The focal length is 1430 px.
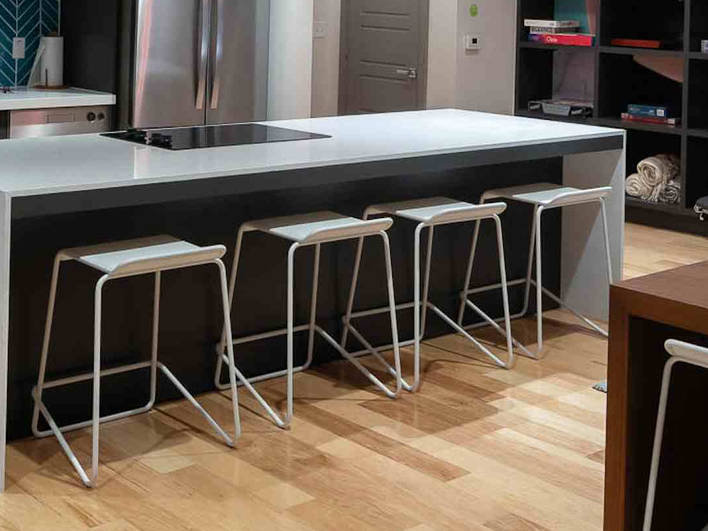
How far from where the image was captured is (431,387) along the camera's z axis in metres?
4.68

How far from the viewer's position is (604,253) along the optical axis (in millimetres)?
5520

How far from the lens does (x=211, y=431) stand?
4.19 m

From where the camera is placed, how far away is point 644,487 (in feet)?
9.97

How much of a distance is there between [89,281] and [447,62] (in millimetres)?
5816

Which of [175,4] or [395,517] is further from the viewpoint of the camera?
[175,4]

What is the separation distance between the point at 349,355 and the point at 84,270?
3.47 ft

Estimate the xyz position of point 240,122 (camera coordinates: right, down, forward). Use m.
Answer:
(-0.51, -0.64, 6.45)

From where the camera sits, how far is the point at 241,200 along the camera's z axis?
4.60m

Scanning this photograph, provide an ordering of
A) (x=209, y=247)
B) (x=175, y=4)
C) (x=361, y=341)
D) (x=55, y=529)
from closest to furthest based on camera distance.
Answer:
1. (x=55, y=529)
2. (x=209, y=247)
3. (x=361, y=341)
4. (x=175, y=4)

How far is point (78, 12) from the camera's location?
23.0 ft

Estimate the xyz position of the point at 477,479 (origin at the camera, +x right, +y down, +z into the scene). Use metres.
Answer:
(0.33, 0.57, 3.81)

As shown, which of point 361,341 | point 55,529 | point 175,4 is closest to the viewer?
point 55,529

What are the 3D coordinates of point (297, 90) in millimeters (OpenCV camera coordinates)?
(-317, -994, 8134)

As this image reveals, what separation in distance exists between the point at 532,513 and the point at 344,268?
1578 mm

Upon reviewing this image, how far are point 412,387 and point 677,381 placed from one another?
167 cm

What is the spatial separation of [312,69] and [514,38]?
2.58 metres

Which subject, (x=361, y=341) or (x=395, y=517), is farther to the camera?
(x=361, y=341)

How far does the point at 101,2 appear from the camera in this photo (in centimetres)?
681

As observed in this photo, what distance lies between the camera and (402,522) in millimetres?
3495

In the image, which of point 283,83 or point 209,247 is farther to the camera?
point 283,83

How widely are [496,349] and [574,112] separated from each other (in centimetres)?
299

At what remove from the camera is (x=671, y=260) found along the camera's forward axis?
22.0 feet
